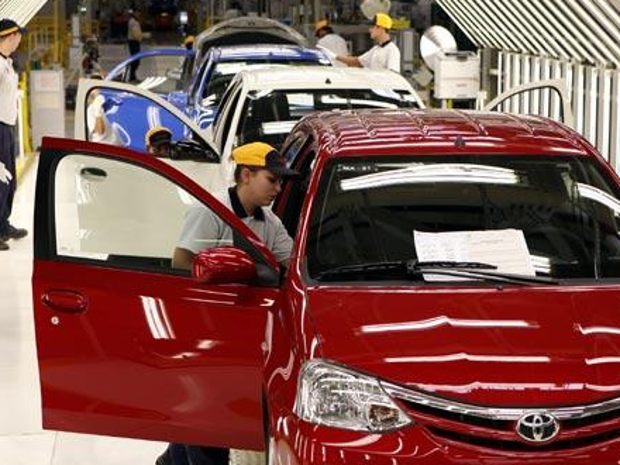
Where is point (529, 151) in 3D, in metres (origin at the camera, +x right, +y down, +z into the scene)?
(0.83, -0.31, 6.30)

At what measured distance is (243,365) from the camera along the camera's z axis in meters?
6.12

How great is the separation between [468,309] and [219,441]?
3.99 ft

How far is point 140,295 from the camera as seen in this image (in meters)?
6.21

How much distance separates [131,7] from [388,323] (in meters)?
48.5

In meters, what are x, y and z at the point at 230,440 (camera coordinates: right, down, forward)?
(-0.30, 0.77, 6.18)

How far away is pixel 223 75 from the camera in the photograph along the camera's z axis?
52.2ft

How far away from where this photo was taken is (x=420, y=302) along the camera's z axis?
560 cm

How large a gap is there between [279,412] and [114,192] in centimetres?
1105

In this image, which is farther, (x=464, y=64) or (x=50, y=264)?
(x=464, y=64)

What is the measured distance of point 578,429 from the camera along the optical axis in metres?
5.04

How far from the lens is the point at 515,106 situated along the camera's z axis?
21722 mm

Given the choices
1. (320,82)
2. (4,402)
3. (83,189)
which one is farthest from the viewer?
(83,189)

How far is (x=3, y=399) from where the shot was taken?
882 centimetres

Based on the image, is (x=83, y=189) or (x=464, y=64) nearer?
(x=83, y=189)

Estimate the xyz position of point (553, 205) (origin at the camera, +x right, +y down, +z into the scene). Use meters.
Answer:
(0.92, -0.10, 6.25)

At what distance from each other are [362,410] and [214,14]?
4005 centimetres

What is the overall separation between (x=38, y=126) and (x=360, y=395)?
1580 centimetres

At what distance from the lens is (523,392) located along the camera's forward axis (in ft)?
16.6

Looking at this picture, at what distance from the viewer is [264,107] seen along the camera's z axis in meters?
11.8

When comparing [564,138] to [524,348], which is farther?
[564,138]

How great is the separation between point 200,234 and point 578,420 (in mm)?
1963

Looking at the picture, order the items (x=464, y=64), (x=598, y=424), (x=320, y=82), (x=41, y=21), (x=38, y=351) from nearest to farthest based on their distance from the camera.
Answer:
(x=598, y=424)
(x=38, y=351)
(x=320, y=82)
(x=464, y=64)
(x=41, y=21)
